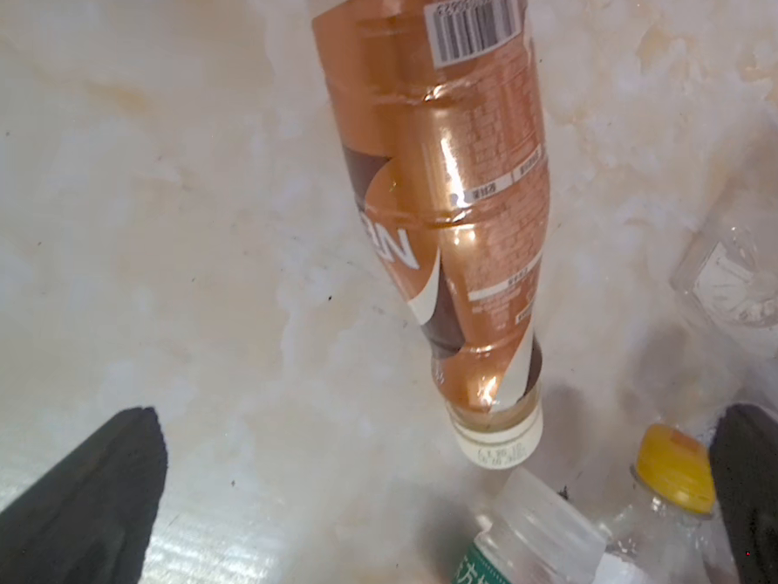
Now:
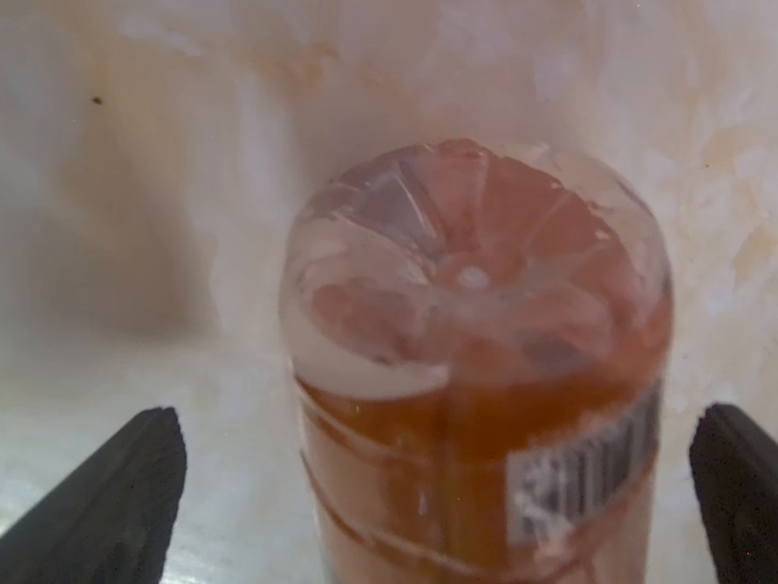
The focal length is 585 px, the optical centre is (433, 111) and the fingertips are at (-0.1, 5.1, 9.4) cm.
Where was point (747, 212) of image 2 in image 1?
[641, 14]
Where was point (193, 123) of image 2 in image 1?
out of view
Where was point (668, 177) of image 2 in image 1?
out of view
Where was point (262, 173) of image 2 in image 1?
out of view
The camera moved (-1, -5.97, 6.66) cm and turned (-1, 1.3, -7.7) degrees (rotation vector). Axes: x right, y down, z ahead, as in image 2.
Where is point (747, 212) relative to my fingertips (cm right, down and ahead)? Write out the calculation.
Same point in image 1: (641, 14)
Lens distortion: small, but non-square pixels can throw off triangulation
Estimated depth ≈ 17.9 cm
Right of the camera ≈ 9.6 cm
Down from the camera ≈ 2.9 cm
Offset = (right, down, depth) − fingertips = (9.6, 2.9, 17.9) − (-0.1, 5.1, 9.4) = (9.7, -2.2, 8.5) cm
If I closed now, would that point be between the fingertips? no
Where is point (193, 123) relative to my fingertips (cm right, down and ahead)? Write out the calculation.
Same point in image 1: out of view, so can't triangulate
Estimated depth ≈ 10.6 cm
Right of the camera = (x − centre x) × depth / focal length = (193 − 433) × 10.6 / 585 = -4.3 cm
Down from the camera = (y − centre y) × depth / focal length = (123 − 111) × 10.6 / 585 = 0.2 cm
Offset = (right, down, depth) − fingertips = (-4.3, 0.2, 10.6) − (-0.1, 5.1, 9.4) = (-4.2, -4.9, 1.2) cm
If I closed now, would that point be between the fingertips? no
